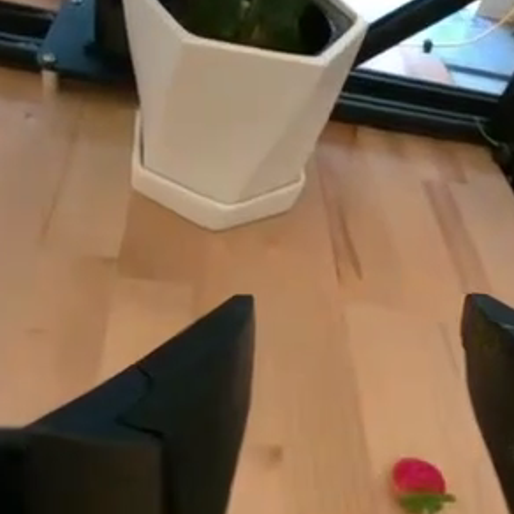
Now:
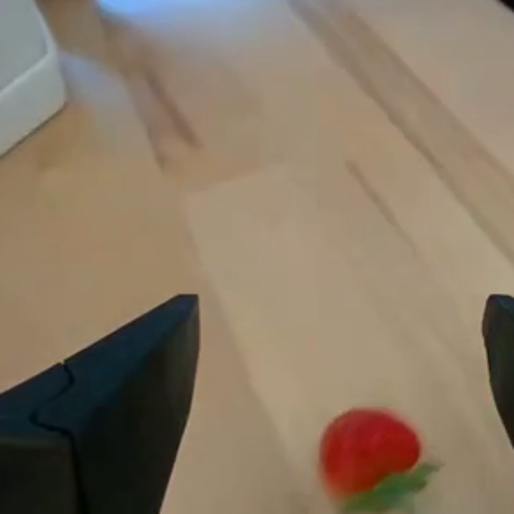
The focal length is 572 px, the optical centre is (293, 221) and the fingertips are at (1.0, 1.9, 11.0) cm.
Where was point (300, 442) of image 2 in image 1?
[381, 470]
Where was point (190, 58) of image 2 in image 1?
[367, 218]
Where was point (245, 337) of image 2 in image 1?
[364, 402]
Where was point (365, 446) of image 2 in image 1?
[418, 477]
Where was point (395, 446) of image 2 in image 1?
[432, 483]
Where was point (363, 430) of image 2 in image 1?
[412, 467]
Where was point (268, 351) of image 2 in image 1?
[374, 414]
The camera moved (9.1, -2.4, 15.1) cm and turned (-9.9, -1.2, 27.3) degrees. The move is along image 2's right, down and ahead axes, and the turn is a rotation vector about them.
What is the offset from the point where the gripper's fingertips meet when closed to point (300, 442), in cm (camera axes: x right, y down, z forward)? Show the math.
In image 1: (381, 470)
Lens distortion: small
Without the rotation = (381, 470) rotated by (9.9, 1.2, -27.3) degrees = (466, 298)
Disparity in x = 466 − 300 = 166 px
Pixels from centre = 466 − 293 = 173 px
Depth = (focal length × move right − pixels from centre × move ahead) ÷ disparity = (572 × 9.1 − 173 × 15.1) ÷ 166 = (5205.2 − 2612.3) ÷ 166 = 2592.9 ÷ 166 = 15.6 cm
Right of the camera = (x − centre x) × depth ÷ focal length = (300 − 293) × 15.6 ÷ 572 = 0.2 cm
Down from the camera = (y − centre y) × depth ÷ focal length = (442 − 221) × 15.6 ÷ 572 = 6.0 cm
From the fingertips = (right, down, depth) − fingertips = (0.2, 6.0, 15.6) − (1.0, 1.9, 11.0) = (-0.8, 4.1, 4.6) cm
Would closing now pinch that exact spot? no
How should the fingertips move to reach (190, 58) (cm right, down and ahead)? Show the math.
In image 1: (367, 218)
Lens distortion: small
Without the rotation = (367, 218) rotated by (9.9, 1.2, -27.3) degrees = (347, 84)
Disparity in x = 347 − 190 = 157 px
Pixels from centre = 347 − 293 = 54 px
Depth = (focal length × move right − pixels from centre × move ahead) ÷ disparity = (572 × 9.1 − 54 × 15.1) ÷ 157 = (5205.2 − 815.4) ÷ 157 = 4389.8 ÷ 157 = 28.0 cm
Right of the camera = (x − centre x) × depth ÷ focal length = (190 − 293) × 28.0 ÷ 572 = -5.0 cm
Down from the camera = (y − centre y) × depth ÷ focal length = (58 − 221) × 28.0 ÷ 572 = -8.0 cm
From the fingertips = (right, down, depth) − fingertips = (-5.0, -8.0, 28.0) − (1.0, 1.9, 11.0) = (-6.0, -9.9, 17.0) cm
Would closing now pinch that exact spot? no
